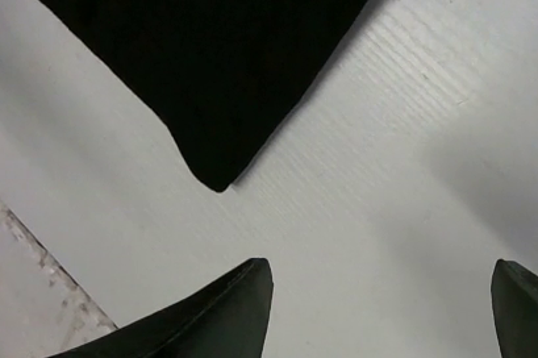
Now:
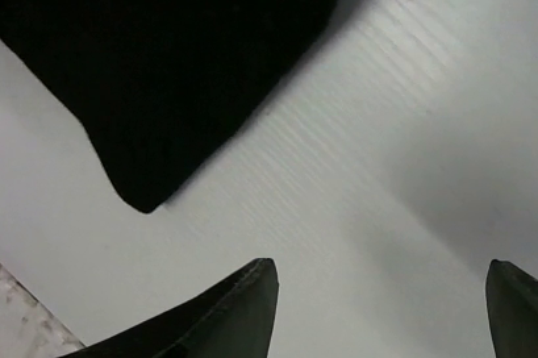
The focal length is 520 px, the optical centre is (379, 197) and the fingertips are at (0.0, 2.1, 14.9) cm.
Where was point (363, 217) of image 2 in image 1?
[397, 204]
